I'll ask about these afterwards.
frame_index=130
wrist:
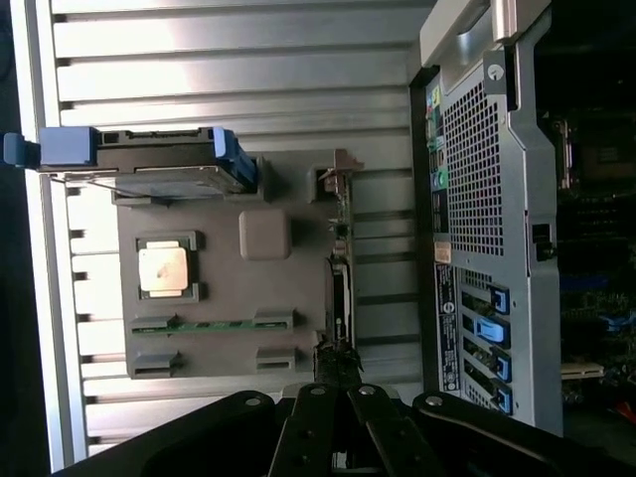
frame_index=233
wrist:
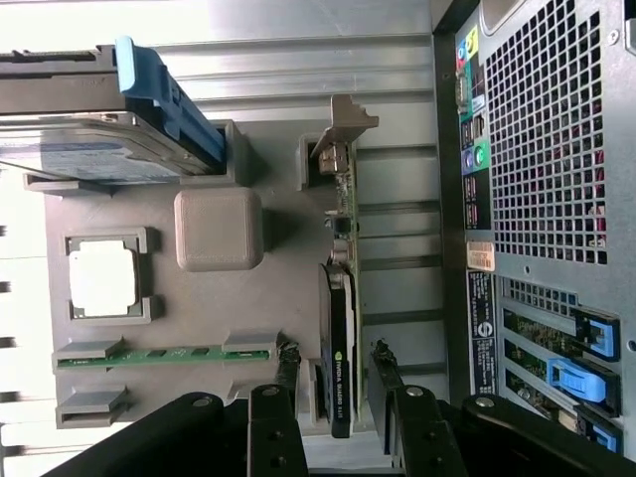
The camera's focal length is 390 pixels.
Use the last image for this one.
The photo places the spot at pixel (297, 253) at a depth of 28 centimetres.
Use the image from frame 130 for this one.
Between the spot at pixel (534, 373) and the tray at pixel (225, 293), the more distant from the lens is the tray at pixel (225, 293).
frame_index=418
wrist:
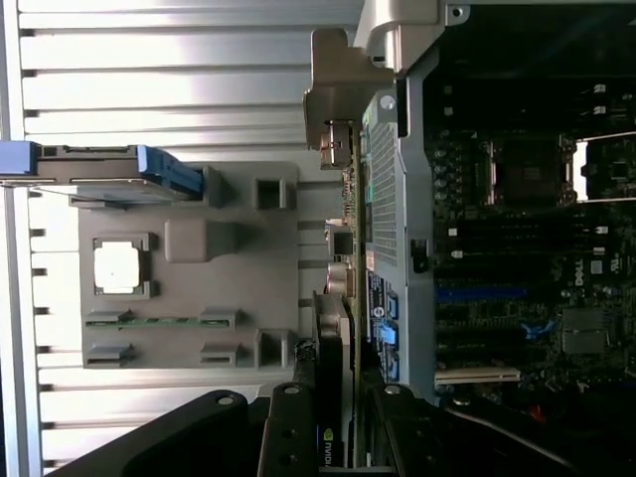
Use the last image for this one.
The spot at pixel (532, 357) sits 39 centimetres from the camera.
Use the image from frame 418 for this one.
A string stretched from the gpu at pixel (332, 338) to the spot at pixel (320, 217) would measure 28 centimetres.
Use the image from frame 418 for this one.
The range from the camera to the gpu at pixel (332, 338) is 13 centimetres.
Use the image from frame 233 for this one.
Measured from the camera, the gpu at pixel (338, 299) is 20 centimetres away.
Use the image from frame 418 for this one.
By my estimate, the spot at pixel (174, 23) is 39 centimetres from the camera.
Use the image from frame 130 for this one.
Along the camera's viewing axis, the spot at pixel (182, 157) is 21 centimetres out.
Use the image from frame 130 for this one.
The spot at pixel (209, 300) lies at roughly 36 centimetres from the camera.
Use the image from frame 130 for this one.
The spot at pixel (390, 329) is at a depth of 38 centimetres.
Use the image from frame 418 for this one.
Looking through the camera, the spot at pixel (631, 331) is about 39 centimetres away.
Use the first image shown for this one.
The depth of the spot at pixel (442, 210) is 33 centimetres.
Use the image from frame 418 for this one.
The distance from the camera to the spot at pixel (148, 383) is 40 centimetres.
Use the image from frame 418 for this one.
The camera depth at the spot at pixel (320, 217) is 40 centimetres.
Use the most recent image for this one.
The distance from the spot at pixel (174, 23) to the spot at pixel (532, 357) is 49 centimetres.
